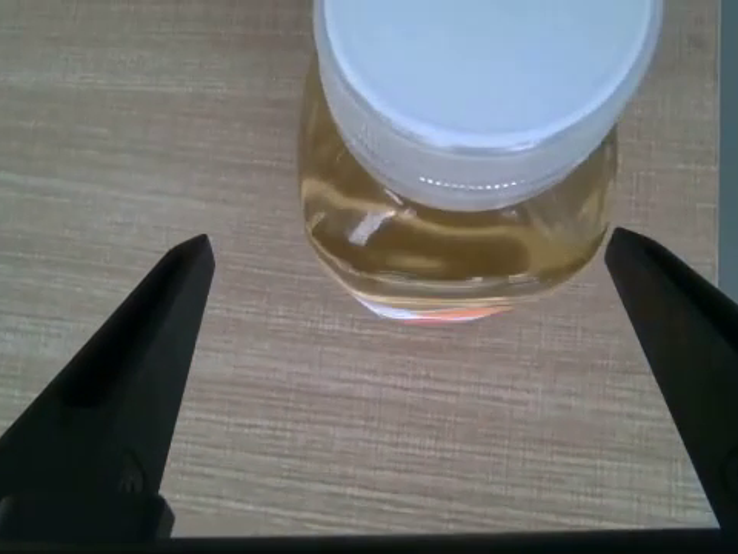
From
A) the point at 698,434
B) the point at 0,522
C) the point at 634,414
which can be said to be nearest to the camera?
the point at 0,522

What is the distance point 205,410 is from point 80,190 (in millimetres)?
127

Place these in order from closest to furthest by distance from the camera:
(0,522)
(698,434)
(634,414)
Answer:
(0,522) < (698,434) < (634,414)

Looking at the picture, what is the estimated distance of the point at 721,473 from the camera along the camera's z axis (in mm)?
83

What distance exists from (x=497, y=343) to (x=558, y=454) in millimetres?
54

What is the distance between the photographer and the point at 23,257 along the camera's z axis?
24.7 centimetres

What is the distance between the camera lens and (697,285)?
9.3cm

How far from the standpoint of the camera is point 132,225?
24.6 cm

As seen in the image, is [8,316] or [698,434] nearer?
[698,434]

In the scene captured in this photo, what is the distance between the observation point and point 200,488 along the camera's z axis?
0.741ft

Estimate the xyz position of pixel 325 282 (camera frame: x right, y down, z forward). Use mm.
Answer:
(-20, 2, 236)

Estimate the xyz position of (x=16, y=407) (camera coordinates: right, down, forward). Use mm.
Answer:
(-166, 61, 236)

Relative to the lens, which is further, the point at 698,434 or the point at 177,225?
the point at 177,225

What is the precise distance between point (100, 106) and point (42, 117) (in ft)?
0.10

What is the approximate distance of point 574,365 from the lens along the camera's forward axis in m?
0.22

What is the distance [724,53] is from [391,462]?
0.855 ft

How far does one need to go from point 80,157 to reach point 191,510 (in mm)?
180

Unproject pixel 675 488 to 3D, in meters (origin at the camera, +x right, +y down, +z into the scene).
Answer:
(0.133, 0.091, 0.217)

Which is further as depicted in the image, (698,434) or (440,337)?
(440,337)

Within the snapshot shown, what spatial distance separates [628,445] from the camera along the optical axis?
21.9 cm

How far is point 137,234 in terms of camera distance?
0.24 m

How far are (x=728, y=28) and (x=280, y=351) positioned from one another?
0.28m

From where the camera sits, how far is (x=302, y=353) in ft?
0.76
